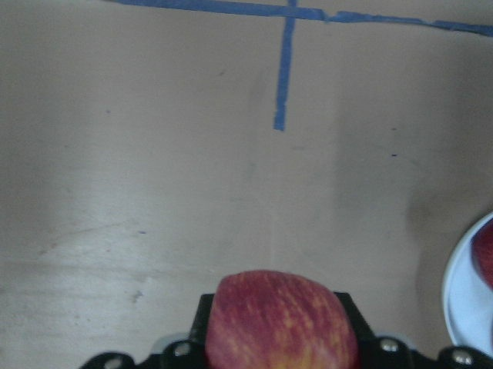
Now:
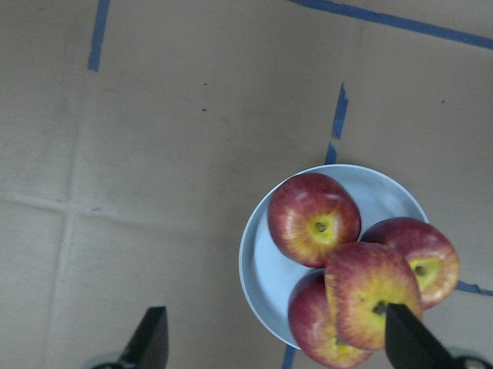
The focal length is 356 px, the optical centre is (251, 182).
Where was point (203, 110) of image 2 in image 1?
[393, 155]
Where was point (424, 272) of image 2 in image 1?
out of view
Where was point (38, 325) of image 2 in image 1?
out of view
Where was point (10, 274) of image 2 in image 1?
hidden
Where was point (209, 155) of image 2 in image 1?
[403, 200]
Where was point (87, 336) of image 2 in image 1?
out of view
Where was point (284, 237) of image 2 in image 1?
out of view
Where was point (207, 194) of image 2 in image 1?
[404, 239]
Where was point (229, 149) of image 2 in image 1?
[422, 192]
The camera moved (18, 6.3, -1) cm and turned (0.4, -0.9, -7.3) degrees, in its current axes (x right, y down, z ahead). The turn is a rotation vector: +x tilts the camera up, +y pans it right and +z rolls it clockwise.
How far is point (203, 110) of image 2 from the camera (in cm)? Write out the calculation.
Same point in image 1: (393, 155)
Lens distortion: small
With the camera's turn undone = (393, 155) rotated by (-0.4, 0.9, 7.3) degrees = (402, 176)
Disparity in x = 402 - 203 = 199 px
Pixels from centre = 402 - 251 = 151 px
Depth = (focal length * move right - pixels from centre * move ahead) / disparity = (356 * 18 - 151 * (-1)) / 199 = (6408 - (-151)) / 199 = 6559 / 199 = 33.0 cm
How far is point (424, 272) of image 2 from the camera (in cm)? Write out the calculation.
Same point in image 1: out of view, so can't triangulate
Depth: about 27.9 cm
